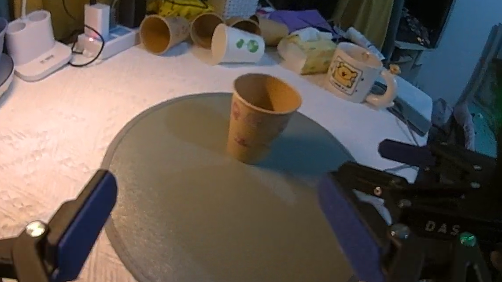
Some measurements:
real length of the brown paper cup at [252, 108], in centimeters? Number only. 10.1
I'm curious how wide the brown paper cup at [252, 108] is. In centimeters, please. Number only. 6.0
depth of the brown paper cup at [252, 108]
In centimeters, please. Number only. 24.7
